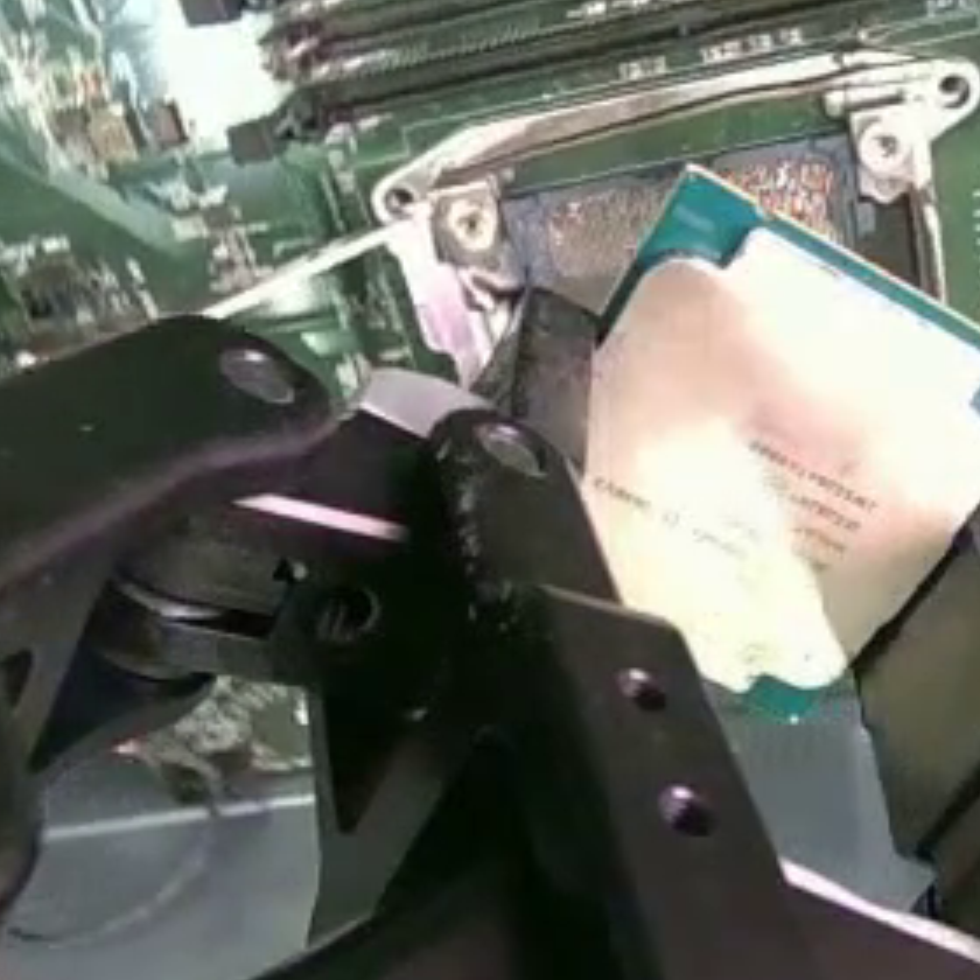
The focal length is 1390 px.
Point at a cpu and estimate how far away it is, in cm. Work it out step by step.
Position in the image: (782, 481)
Opposite edges: (595, 353), (937, 558)
Apparent size = sqrt((937 - 595)**2 + (558 - 353)**2) = 399 px
True size ~ 4.3 cm
Depth = focal length * true size / apparent size = 1390 * 4.3 / 399 = 15.0 cm
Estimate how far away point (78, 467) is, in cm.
8.5
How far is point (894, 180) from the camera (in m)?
0.23
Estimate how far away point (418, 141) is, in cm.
23.3
